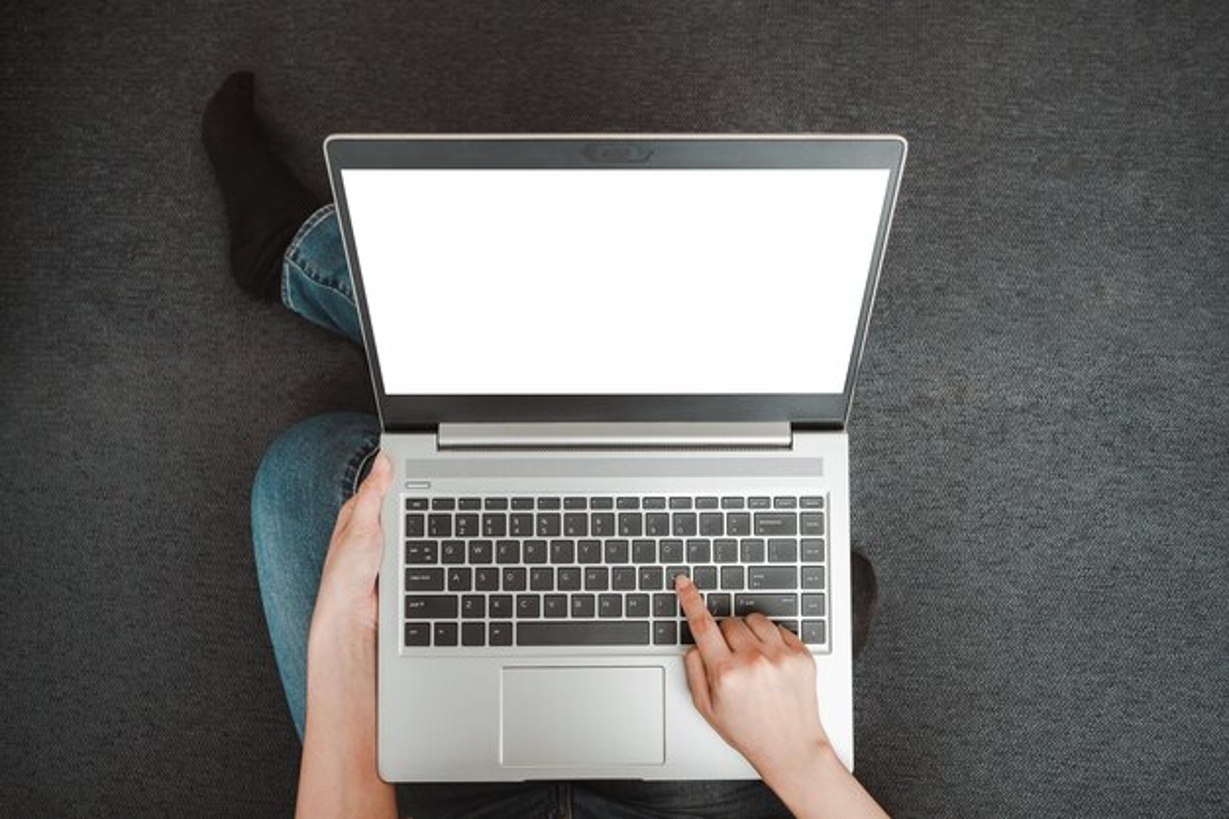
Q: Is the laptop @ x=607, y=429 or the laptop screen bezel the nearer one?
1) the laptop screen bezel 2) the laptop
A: 1
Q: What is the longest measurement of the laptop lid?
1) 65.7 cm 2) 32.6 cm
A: 2
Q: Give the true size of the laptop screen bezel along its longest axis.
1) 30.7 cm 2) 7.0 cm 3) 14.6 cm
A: 1
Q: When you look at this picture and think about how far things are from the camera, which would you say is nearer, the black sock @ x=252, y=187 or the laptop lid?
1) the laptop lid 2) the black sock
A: 1
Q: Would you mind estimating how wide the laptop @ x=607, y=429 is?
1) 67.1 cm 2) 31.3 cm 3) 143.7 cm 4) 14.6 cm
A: 2
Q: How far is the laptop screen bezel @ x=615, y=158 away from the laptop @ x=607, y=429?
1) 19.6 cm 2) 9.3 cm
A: 1
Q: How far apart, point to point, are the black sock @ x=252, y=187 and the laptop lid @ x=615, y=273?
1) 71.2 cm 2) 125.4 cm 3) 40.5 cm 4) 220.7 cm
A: 3
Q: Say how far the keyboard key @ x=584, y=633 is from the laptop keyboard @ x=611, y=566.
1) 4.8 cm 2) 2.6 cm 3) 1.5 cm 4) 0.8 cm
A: 1
